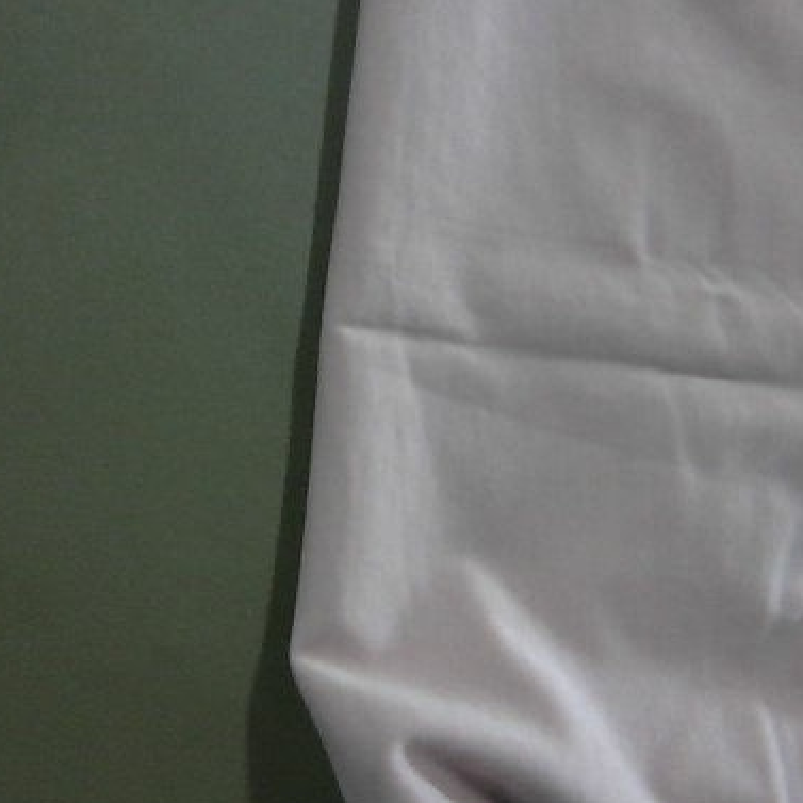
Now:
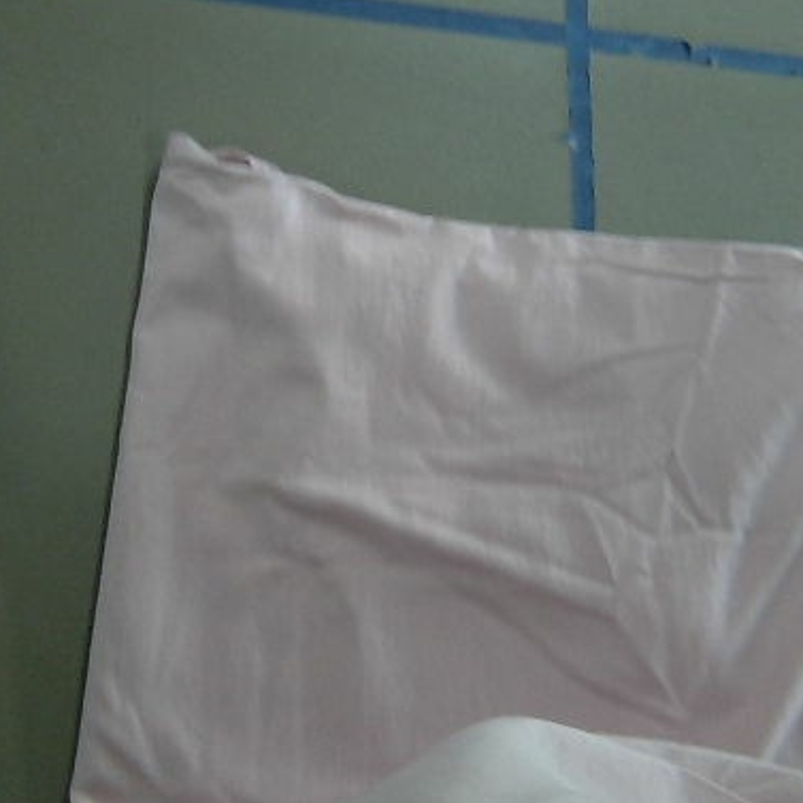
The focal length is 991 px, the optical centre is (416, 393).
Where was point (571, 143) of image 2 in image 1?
out of view
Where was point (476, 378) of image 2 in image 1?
out of view
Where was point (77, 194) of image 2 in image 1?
out of view
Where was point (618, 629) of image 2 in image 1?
out of view
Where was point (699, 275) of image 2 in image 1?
out of view
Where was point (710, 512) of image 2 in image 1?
out of view
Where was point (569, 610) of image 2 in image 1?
out of view
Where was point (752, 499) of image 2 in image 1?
out of view
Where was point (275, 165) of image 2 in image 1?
out of view
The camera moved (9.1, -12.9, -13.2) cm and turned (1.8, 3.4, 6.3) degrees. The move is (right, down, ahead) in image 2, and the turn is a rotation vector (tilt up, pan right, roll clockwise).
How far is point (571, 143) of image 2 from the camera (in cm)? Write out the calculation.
Match in image 1: out of view, so can't triangulate
Estimated depth ~ 38.8 cm
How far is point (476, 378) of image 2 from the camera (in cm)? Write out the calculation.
Match in image 1: out of view, so can't triangulate
Estimated depth ~ 36.2 cm
